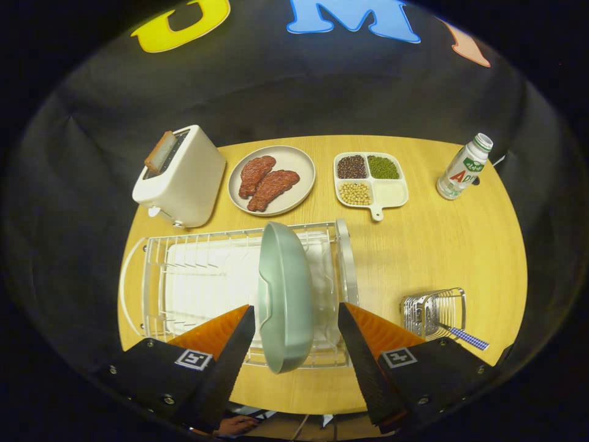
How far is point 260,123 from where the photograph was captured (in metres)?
0.56

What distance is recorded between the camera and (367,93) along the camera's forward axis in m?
0.43

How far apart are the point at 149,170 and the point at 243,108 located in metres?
0.34

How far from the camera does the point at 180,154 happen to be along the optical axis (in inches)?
13.26

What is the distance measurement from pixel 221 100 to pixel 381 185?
51.0 centimetres

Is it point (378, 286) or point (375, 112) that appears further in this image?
point (375, 112)

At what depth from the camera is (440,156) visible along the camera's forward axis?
16.79 inches

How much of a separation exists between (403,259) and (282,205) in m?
0.27

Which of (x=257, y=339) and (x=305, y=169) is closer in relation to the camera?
(x=257, y=339)

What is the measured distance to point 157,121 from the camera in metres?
0.47

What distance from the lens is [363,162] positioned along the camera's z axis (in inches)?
16.94

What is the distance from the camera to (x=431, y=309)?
251mm

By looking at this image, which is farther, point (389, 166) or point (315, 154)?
point (315, 154)

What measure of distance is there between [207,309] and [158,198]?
0.26 meters

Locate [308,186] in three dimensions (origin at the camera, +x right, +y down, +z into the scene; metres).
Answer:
(0.030, -0.085, 0.421)

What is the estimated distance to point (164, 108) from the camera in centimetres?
42.9

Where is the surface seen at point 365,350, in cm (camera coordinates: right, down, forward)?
(3.5, 7.5, 7.6)

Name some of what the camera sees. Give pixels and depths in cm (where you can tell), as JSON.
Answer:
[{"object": "dish rack", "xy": [195, 277], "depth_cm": 36.8}, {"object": "toaster", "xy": [180, 177], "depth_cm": 33.2}, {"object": "bottle", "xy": [462, 169], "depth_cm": 26.9}, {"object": "divided tray", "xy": [370, 177], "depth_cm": 40.0}, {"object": "small wire basket", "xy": [435, 312]}]
